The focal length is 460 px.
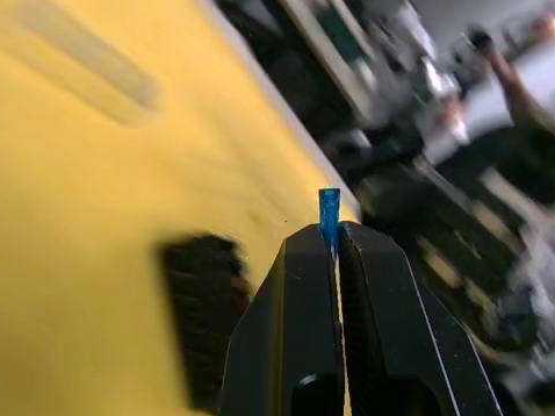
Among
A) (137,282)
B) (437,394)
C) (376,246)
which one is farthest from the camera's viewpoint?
(137,282)

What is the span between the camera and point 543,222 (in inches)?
8.24

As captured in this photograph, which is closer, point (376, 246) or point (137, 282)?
point (376, 246)

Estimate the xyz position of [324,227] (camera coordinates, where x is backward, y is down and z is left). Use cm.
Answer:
(-9.2, 0.4, -0.9)

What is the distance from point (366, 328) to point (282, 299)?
1.3 centimetres

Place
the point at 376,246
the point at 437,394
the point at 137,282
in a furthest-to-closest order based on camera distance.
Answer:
the point at 137,282, the point at 376,246, the point at 437,394

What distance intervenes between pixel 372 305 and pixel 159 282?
199 millimetres

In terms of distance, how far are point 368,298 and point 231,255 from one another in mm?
199

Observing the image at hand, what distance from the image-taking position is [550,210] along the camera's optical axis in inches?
8.30

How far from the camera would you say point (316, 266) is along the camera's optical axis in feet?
0.246

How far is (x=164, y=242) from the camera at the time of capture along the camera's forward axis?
0.269 meters

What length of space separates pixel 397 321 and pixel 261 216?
0.333 meters

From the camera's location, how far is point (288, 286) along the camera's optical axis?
71mm

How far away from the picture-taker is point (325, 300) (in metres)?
0.069

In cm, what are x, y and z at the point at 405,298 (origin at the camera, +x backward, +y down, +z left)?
(-6.8, 1.3, -1.9)

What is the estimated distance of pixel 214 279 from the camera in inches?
9.67

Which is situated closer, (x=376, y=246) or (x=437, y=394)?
(x=437, y=394)

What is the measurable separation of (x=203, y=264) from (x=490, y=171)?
6.09 inches

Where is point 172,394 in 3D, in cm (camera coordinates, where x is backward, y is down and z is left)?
(-21.6, 8.7, 4.9)

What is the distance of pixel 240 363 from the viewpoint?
0.063 metres

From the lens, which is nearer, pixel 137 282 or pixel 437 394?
pixel 437 394

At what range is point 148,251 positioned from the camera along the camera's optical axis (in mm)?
254

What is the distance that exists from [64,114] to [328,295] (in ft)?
0.757
